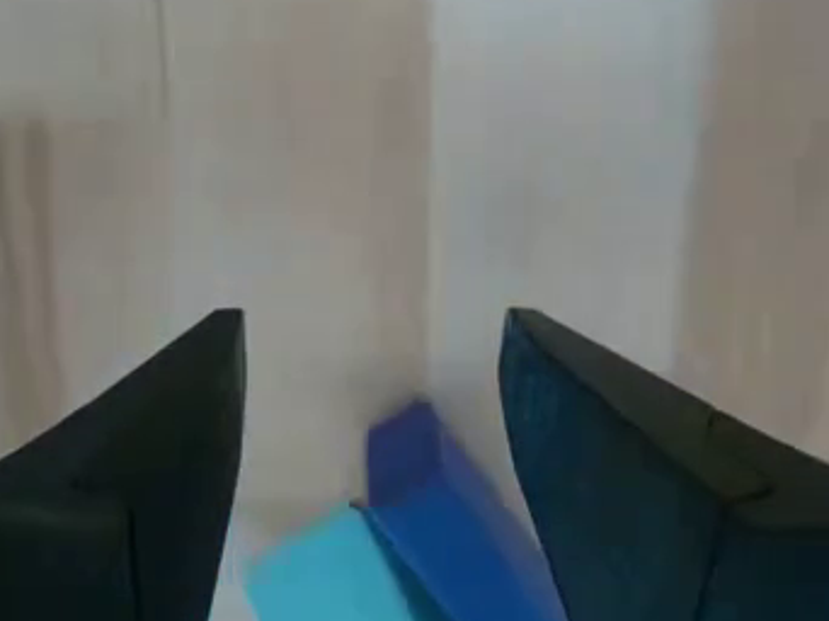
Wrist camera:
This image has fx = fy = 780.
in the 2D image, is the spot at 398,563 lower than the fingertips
Yes.
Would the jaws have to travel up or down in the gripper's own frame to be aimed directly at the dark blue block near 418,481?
Down.
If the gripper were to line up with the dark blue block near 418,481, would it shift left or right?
Right.
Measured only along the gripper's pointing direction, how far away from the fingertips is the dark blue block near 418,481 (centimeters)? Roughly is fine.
3 cm.
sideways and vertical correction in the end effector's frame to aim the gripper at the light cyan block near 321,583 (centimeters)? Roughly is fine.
Left 1 cm; down 7 cm.
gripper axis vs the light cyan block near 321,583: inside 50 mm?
No.
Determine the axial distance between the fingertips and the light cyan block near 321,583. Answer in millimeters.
24 mm.
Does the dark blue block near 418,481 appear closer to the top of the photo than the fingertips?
No.
